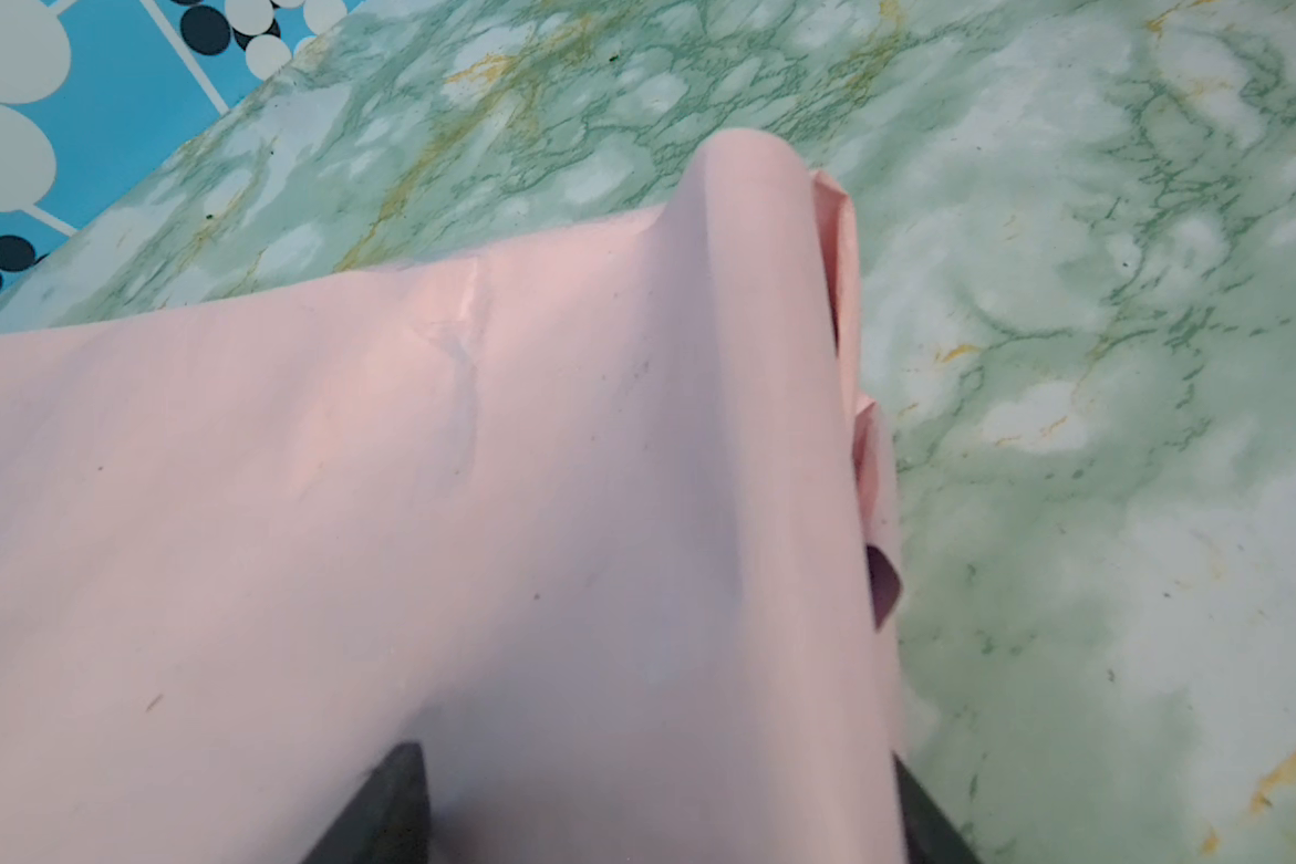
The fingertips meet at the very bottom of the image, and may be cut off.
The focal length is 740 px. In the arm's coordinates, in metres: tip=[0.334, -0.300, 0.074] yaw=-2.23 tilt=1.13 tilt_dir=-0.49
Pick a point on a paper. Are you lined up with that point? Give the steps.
Paper: pixel (277, 547)
Going straight down, the gripper lands at: (630, 787)
Error right in the image ≈ -0.060 m
Error up in the image ≈ 0.035 m
Image right, in the arm's axes = (cos(yaw), sin(yaw)) = (cos(-2.23), sin(-2.23)) = (-0.612, -0.790)
Image up, in the arm's axes = (-sin(yaw), cos(yaw)) = (0.790, -0.612)
Move = error right × image right + error up × image up = -0.060 × (-0.612, -0.790) + 0.035 × (0.790, -0.612) = (0.064, 0.026) m
New position = tip + move = (0.334, -0.300) + (0.064, 0.026) = (0.398, -0.274) m
Length of the move = √(0.064² + 0.026²) = 0.069 m
Lined up (within 0.02 m)? 0.069 ≥ 0.02, so no
